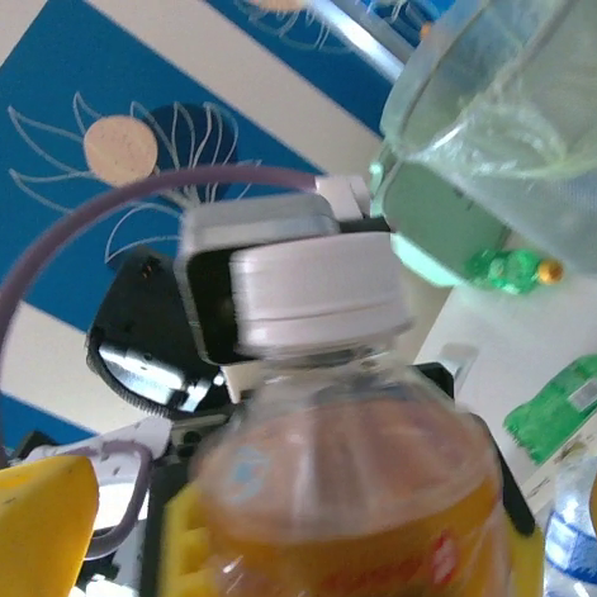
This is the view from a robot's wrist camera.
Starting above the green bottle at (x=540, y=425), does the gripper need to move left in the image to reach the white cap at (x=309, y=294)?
yes
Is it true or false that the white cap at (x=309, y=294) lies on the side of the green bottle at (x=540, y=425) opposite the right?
true
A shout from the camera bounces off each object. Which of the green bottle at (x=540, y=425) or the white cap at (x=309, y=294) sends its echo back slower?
the green bottle
